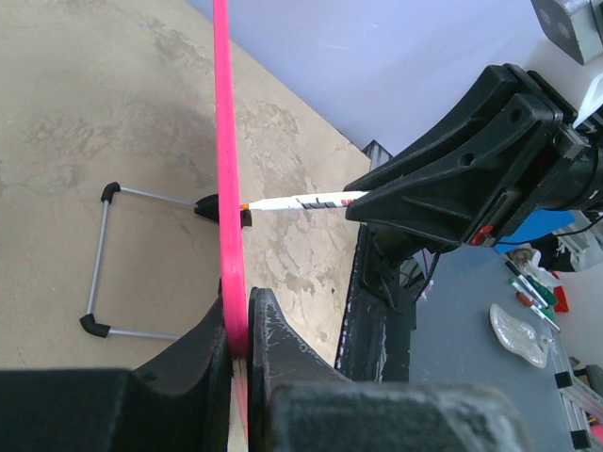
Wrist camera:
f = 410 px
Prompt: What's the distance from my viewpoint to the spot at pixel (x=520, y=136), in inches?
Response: 8.8

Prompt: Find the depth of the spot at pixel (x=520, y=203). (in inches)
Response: 10.0

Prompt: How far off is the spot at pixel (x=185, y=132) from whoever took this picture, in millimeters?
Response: 523

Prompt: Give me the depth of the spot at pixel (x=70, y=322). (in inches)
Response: 12.4

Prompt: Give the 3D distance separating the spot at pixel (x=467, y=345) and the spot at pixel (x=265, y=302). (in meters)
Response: 0.666

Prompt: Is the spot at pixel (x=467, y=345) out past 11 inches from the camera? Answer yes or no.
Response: yes

